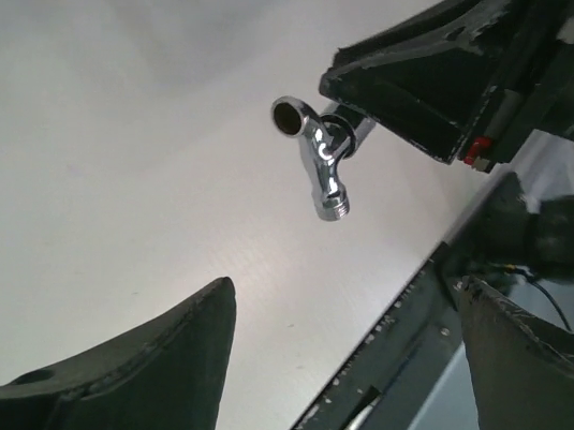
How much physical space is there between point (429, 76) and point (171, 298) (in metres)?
0.218

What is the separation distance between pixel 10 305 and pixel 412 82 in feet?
0.800

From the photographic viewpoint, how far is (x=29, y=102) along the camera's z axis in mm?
275

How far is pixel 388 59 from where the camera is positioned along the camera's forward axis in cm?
21.5

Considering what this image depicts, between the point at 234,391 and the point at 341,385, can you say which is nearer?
the point at 234,391

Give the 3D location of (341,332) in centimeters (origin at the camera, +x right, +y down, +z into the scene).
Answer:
(5.0, 10.6, 40.9)

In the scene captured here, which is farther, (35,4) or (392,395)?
(392,395)

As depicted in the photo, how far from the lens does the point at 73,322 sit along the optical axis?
0.947ft

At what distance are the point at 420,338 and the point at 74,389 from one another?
44.9 cm

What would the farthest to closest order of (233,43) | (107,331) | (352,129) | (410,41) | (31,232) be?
(233,43), (107,331), (31,232), (352,129), (410,41)

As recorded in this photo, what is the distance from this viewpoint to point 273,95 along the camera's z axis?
36.4 cm

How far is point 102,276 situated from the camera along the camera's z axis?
29.7cm

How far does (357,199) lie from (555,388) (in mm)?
349

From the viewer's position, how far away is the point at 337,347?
40.7cm

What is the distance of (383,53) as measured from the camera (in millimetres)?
219

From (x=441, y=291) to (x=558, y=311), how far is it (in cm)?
32.2

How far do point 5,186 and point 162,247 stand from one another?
91 mm

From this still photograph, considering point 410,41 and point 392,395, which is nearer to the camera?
point 410,41

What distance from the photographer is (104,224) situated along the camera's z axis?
11.71 inches

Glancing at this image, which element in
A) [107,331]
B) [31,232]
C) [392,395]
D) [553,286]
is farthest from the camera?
[553,286]

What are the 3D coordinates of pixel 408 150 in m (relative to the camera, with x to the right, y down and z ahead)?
(0.124, -0.065, 0.457)

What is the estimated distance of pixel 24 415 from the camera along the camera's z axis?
2.23 inches

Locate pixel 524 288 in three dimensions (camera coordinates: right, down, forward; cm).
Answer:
(33.1, 10.3, 60.1)
